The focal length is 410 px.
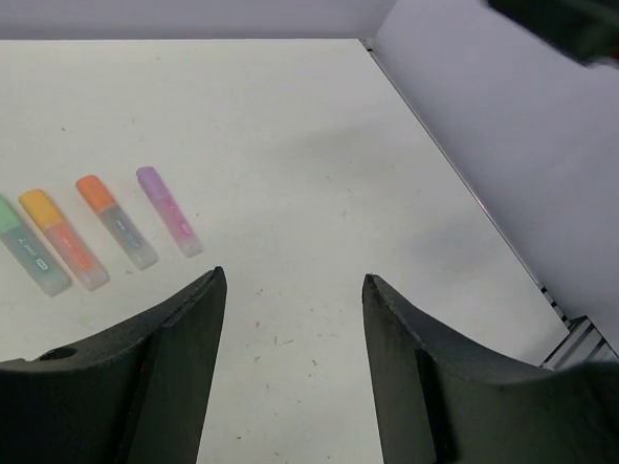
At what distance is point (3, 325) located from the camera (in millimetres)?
360

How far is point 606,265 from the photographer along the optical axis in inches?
26.72

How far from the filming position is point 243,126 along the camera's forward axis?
598 mm

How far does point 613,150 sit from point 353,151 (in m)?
0.401

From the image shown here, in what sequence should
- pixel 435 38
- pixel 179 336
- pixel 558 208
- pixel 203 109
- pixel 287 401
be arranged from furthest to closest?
pixel 435 38 → pixel 558 208 → pixel 203 109 → pixel 287 401 → pixel 179 336

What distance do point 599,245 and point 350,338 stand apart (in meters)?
0.482

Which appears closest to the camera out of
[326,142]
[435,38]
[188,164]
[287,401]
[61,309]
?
[61,309]

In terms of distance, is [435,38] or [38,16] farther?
[435,38]

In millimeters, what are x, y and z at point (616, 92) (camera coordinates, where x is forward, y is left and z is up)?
(604, -458, 208)

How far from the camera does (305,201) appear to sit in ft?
1.901

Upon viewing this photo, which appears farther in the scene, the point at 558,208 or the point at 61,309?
the point at 558,208

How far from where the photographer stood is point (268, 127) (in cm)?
62.0

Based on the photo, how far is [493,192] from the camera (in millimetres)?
794

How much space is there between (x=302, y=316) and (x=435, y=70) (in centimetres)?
59.3

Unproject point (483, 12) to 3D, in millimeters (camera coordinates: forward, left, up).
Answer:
(716, -307, 388)

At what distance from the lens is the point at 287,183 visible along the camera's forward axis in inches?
22.91

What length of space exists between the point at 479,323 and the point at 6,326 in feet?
1.917

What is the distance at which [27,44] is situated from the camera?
507 millimetres

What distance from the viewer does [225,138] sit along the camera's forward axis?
57.3cm

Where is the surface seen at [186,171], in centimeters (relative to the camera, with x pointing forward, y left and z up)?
(52.0, 15.6, 7.7)

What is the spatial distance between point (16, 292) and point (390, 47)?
81.3cm

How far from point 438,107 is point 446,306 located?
0.436 metres

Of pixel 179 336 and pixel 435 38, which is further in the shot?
pixel 435 38
